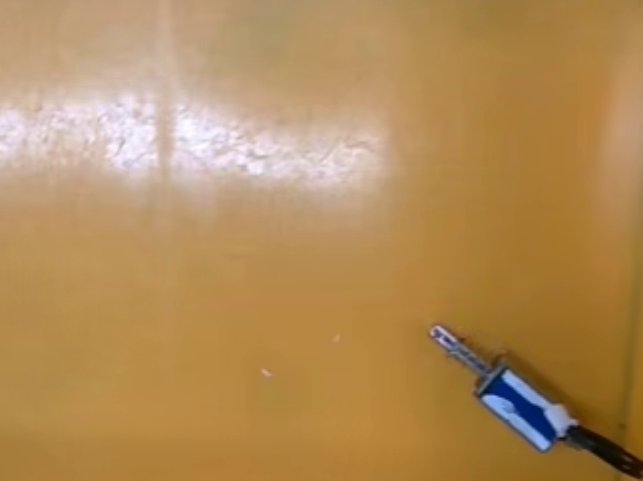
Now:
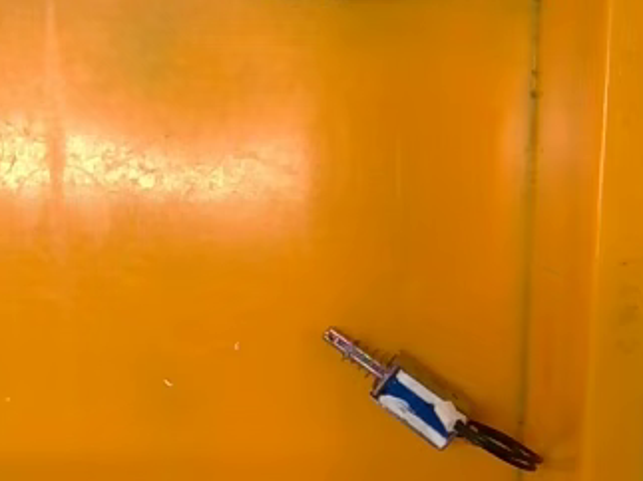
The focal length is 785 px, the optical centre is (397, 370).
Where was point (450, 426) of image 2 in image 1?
[562, 430]
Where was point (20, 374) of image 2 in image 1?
[119, 358]
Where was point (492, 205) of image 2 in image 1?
[607, 205]
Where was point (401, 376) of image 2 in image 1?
[507, 376]
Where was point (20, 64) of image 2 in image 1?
[134, 45]
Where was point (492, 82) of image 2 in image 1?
[614, 77]
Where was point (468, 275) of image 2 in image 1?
[578, 275]
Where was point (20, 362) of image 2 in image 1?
[120, 346]
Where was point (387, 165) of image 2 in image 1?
[501, 160]
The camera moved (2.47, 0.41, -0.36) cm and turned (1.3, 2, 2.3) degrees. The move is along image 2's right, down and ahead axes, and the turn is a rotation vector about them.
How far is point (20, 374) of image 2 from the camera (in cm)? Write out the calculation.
In image 1: (119, 358)
Lens distortion: small
With the camera's turn undone = (119, 358) rotated by (-1.3, -2, -2.3) degrees = (88, 388)
Shift in x = 88 - 20 = 68 px
Pixels from centre = 88 - 397 = -309 px
Depth = (focal length · move right - pixels from centre · move ahead) / shift = (785 · 2.47 - (-309) · (-0.36)) / 68 = (1938.95 - 111.24) / 68 = 1827.71 / 68 = 26.9 cm
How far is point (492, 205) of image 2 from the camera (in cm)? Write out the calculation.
In image 1: (607, 205)
Lens distortion: small
With the camera's turn undone = (607, 205) rotated by (-1.3, -2, -2.3) degrees = (571, 217)
Shift in x = 571 - 492 = 79 px
Pixels from centre = 571 - 397 = 174 px
Depth = (focal length · move right - pixels from centre · move ahead) / shift = (785 · 2.47 - 174 · (-0.36)) / 79 = (1938.95 - (-62.64)) / 79 = 2001.59 / 79 = 25.3 cm
